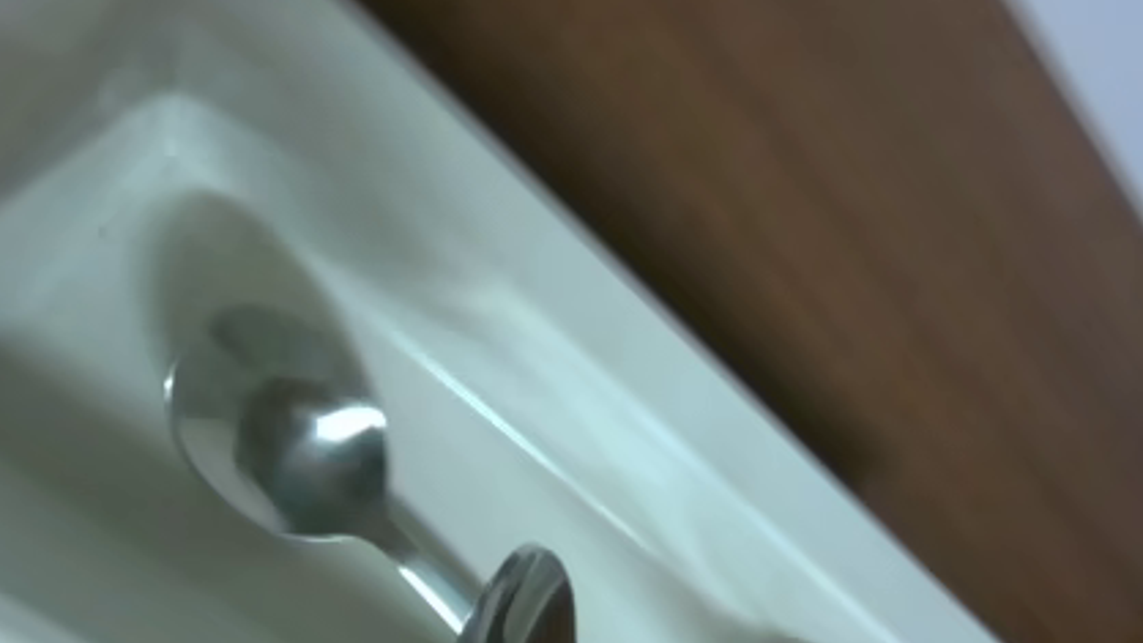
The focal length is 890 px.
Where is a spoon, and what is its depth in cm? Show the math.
Location: (274, 411)
Endpoints: (293, 537), (373, 397)
Size in the image = √((373 − 293)² + (537 − 397)²) = 161 px
Actual size ≈ 3.8 cm
Distance from the camera = focal length × actual size / size in the image = 890 × 3.8 / 161 = 21.0 cm
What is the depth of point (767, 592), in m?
0.233
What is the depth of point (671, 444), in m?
0.198
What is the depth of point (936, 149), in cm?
29.5
